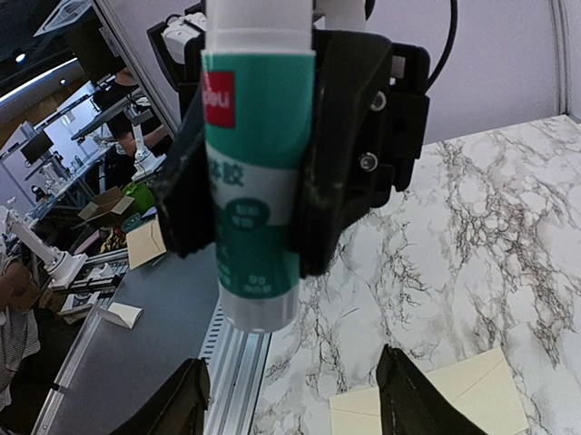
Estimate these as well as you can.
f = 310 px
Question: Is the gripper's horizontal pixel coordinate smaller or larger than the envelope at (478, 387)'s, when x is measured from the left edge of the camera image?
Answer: Smaller.

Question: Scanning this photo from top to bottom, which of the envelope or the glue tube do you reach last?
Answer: The envelope.

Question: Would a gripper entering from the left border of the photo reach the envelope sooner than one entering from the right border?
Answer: No.

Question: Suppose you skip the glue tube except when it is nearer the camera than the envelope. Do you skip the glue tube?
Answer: No.

